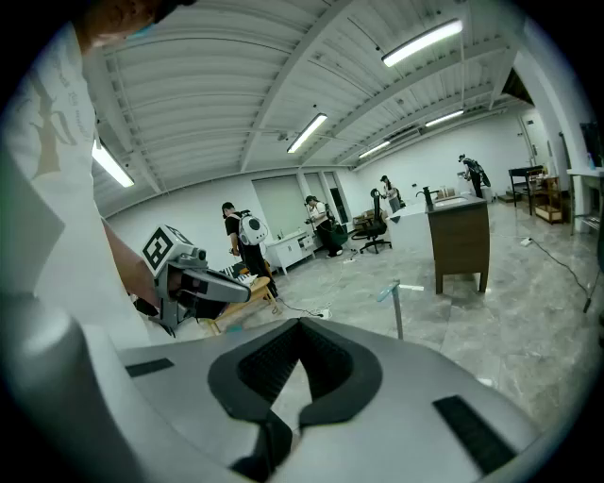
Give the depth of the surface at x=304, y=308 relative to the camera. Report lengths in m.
I'd estimate 1.643 meters.
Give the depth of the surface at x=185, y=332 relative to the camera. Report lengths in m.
I'd estimate 1.738 meters.
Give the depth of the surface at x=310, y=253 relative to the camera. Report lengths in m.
I'd estimate 3.614 meters.
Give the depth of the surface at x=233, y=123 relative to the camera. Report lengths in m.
I'd estimate 1.764 meters.
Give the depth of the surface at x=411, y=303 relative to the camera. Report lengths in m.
I'd estimate 1.031 meters.
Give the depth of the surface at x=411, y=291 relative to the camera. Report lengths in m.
I'd estimate 1.173 meters.
